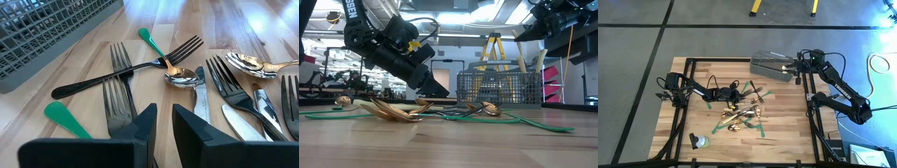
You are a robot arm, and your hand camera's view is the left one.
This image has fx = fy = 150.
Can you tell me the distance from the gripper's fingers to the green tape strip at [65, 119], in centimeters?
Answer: 12.4 cm
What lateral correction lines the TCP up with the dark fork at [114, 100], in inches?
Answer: Left by 2.1 in
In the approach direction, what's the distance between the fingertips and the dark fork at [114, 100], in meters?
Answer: 0.068 m
